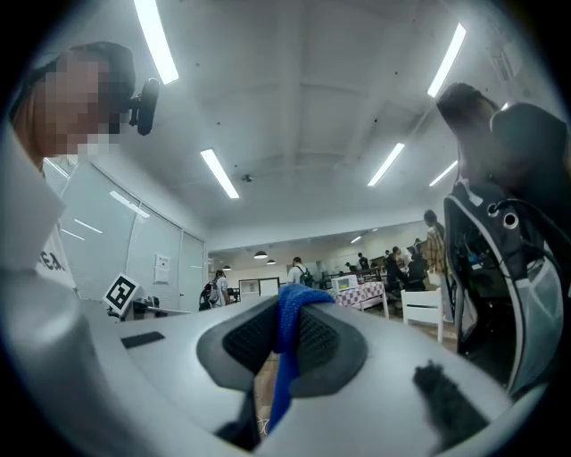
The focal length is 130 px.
Operator: What's farther from the viewpoint: the point at <339, 199> or the point at <177, 266>?
Robot: point at <339, 199>
Operator: How far from the camera would you say the point at <259, 218> is? Measure in metres. A rough figure will do. Number only.
Robot: 3.7
Operator: How far away from the viewer does the point at <336, 133> sit? Measure in metres. A rough figure will do. Number only.
Robot: 2.4
Operator: If I'm looking through this camera, how far away is the point at <252, 229>? Measure in metres. A rough figure will do. Number only.
Robot: 3.5
Operator: Work out how far the point at <339, 199> is from the point at <336, 133>. Measure in metres. A rough figure will do. Number only.
Robot: 2.0
Operator: Tell me the distance from the viewpoint to the point at <399, 215>. Measure in metres. A rough figure will do. Number only.
Robot: 3.8
Operator: Any idea how far the point at <259, 218> is from the point at <271, 228>? Measure in metres. A rough figure will do. Number only.
Robot: 0.5
Operator: what depth is the point at <271, 228> at
Measure in metres. A rough figure will do. Number only.
Robot: 3.6
